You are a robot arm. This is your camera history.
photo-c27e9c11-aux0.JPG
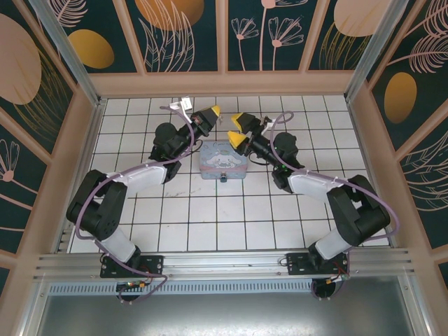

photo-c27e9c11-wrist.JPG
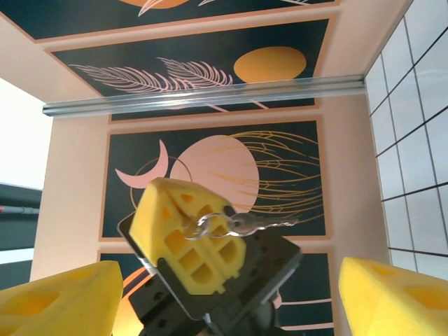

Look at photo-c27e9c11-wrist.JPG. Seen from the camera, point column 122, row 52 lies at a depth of 62.2 cm.
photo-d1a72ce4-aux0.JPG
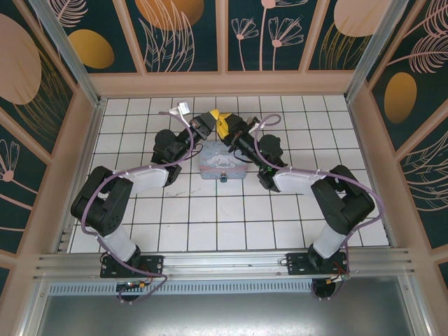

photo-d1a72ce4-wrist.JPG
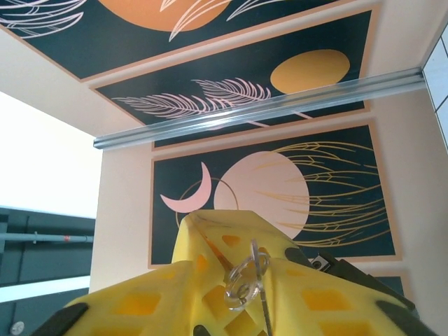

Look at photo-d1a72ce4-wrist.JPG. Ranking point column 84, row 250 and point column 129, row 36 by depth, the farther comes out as point column 84, row 250.
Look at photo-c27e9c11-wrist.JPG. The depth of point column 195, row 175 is 77.3 cm.
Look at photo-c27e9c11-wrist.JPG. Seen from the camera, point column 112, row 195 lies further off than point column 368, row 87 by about 15.4 cm.
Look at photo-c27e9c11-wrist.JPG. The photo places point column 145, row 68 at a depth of 68.7 cm.
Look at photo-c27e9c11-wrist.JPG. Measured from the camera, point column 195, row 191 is 14.1 cm away.
